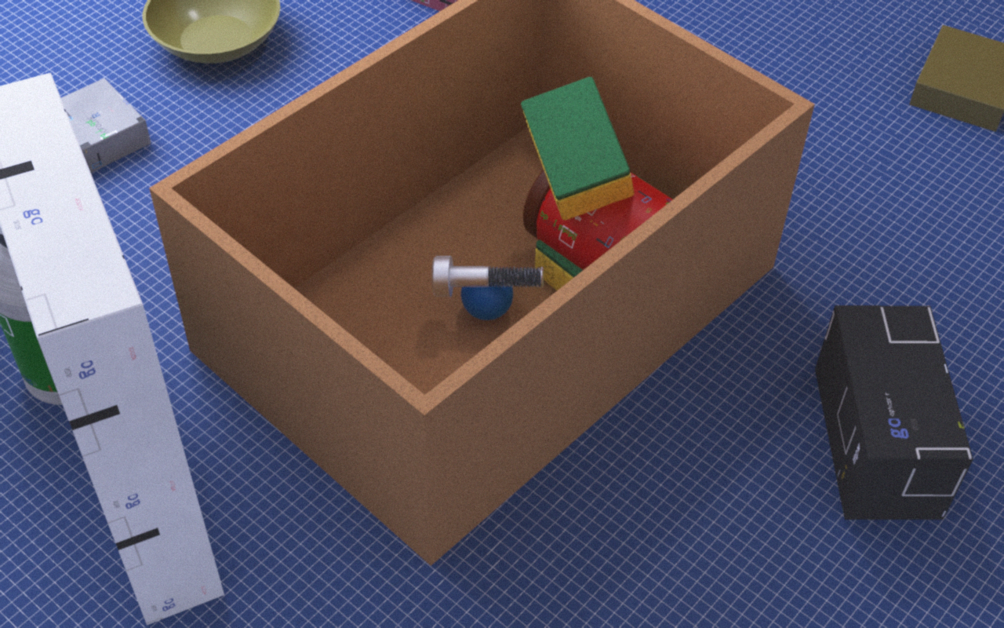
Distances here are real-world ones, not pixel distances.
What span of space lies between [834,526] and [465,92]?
0.44 m

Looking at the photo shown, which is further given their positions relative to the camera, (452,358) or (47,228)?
(452,358)

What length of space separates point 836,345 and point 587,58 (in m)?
0.31

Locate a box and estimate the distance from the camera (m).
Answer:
[891, 414], 0.901 m

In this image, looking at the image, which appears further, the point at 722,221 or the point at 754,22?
the point at 754,22

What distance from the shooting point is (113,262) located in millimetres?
684

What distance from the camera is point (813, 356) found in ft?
3.37

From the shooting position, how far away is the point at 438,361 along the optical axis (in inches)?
39.95

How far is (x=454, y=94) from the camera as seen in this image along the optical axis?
1.07 meters

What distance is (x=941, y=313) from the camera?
105.8cm

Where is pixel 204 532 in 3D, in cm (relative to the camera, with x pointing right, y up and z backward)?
(-18.1, -13.3, -82.9)

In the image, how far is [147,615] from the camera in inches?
34.10

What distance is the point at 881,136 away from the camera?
1.19m

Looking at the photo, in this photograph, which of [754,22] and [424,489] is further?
[754,22]

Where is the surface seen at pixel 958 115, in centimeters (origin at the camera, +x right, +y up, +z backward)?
(40.3, 17.5, -120.0)

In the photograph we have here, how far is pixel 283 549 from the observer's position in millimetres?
913

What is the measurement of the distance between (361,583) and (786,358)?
0.36m

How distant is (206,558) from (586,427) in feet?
0.94

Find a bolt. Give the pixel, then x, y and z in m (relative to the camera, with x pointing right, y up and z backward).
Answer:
[479,276], at (-0.016, 0.027, -1.000)
